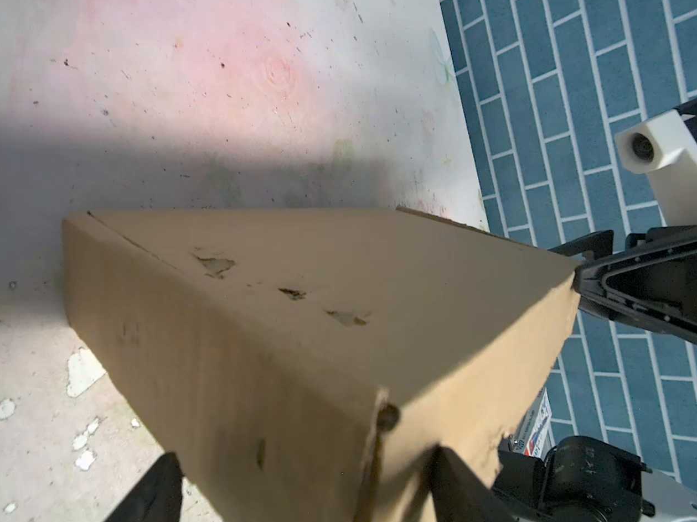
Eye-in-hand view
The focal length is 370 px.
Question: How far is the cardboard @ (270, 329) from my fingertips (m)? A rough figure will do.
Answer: The fingertips are 0.04 m from the cardboard @ (270, 329).

